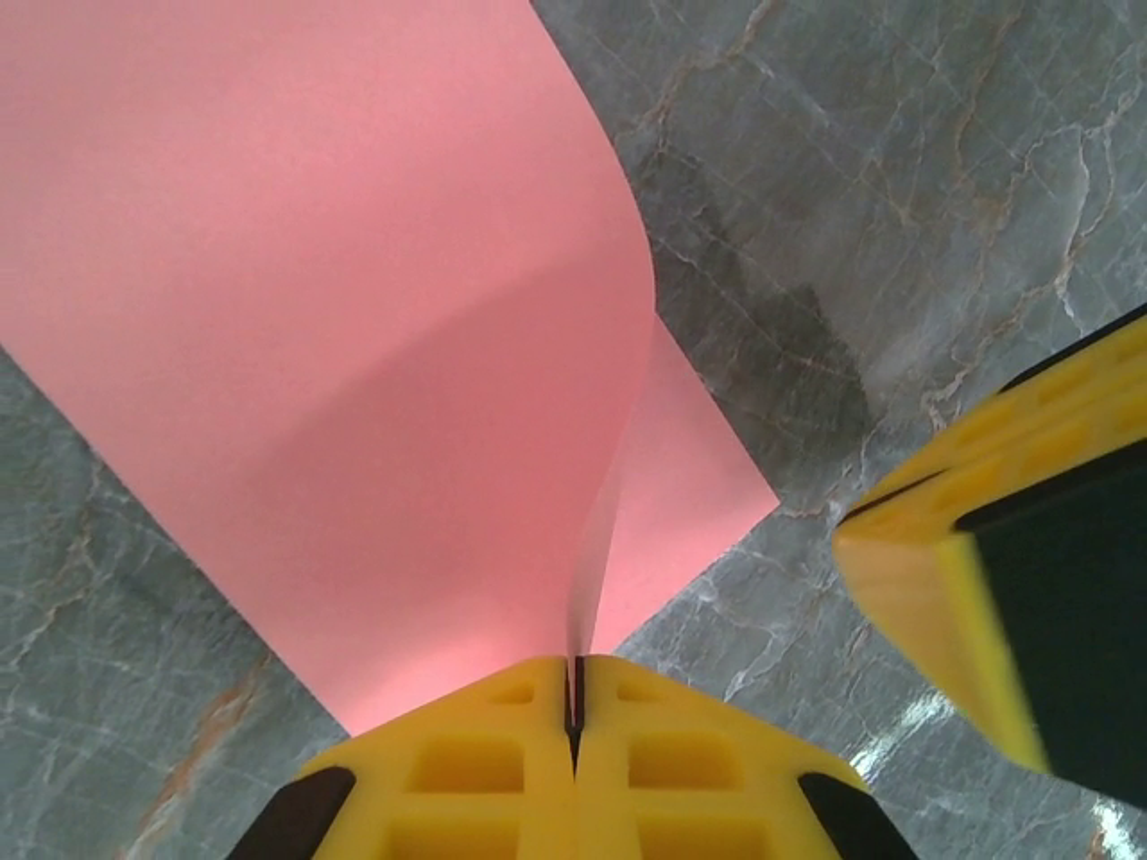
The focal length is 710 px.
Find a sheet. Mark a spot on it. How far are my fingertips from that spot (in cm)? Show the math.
Where the fingertips would meet: pixel (573, 692), depth ≈ 9.4 cm
Sheet: pixel (357, 307), depth ≈ 12.5 cm
Ahead = object depth - fingertip depth = 12.5 - 9.4 = 3.1 cm
Right of the fingertips ≈ -3.8 cm
Down from the fingertips ≈ -5.7 cm
Straight-line distance = √(ahead² + right² + down²) = √(3.1² + (-3.8)² + (-5.7)²) = 7.5 cm
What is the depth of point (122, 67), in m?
0.113
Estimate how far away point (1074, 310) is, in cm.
17.2
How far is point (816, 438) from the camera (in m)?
0.153
